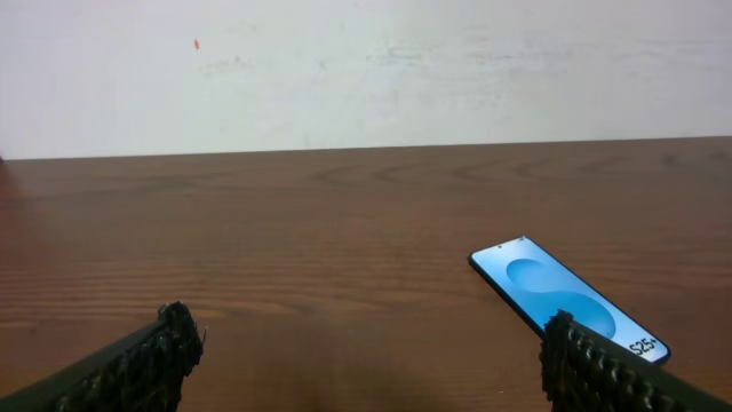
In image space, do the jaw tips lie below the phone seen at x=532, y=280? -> Yes.
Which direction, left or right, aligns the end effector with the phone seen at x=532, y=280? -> Hmm, right.
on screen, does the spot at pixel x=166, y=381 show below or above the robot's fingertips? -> The spot at pixel x=166, y=381 appears below the robot's fingertips in the 2D image.
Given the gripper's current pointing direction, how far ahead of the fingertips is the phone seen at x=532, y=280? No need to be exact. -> 0.20 meters more.
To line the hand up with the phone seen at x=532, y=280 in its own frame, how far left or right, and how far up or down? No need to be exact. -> Go 0.15 meters right and 0.13 meters down.
